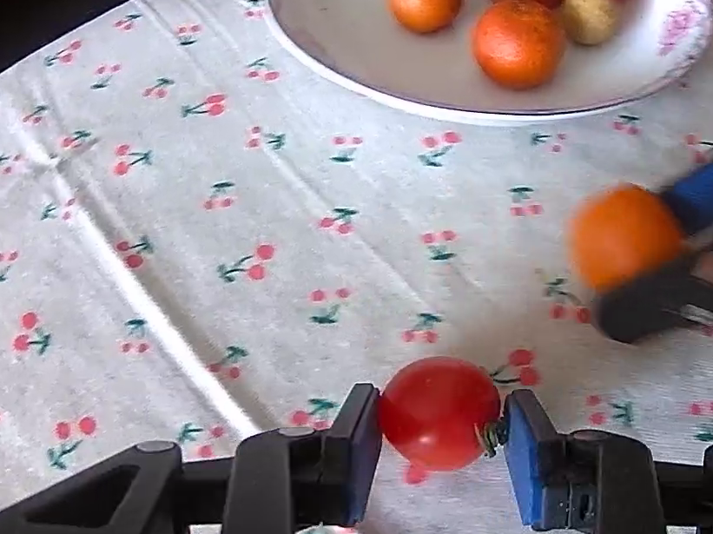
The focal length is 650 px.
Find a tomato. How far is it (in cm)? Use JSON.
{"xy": [438, 412], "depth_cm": 14.0}
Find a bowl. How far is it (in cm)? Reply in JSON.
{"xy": [684, 31], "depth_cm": 22.5}
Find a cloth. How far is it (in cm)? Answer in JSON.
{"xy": [108, 205], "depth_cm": 20.2}
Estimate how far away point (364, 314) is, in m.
0.184
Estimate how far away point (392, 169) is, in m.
0.217
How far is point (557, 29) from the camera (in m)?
0.217
